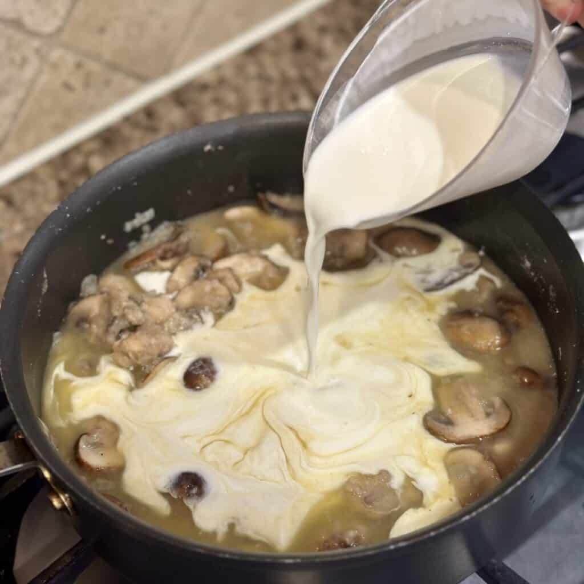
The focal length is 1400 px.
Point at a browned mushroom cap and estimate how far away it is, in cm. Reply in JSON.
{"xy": [465, 414], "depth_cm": 61.3}
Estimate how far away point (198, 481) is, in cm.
59.4
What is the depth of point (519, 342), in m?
0.65
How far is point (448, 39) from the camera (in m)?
0.60
